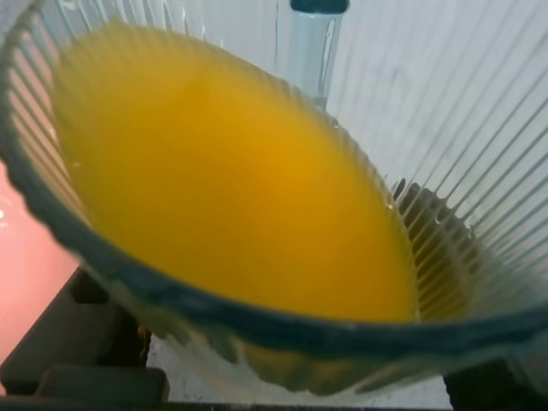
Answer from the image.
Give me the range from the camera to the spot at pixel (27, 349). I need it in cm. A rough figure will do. The spot at pixel (27, 349) sits 7 centimetres from the camera.
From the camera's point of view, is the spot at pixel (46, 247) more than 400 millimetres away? Nope.
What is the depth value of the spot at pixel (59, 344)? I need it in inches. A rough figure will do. The spot at pixel (59, 344) sits 3 inches from the camera.
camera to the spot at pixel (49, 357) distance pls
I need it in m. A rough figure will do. The z-distance from the camera to the spot at pixel (49, 357) is 0.06 metres.
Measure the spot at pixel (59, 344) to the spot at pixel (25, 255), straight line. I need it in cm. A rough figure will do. The spot at pixel (59, 344) and the spot at pixel (25, 255) sit about 14 centimetres from each other.
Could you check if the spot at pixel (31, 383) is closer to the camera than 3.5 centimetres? Nope.
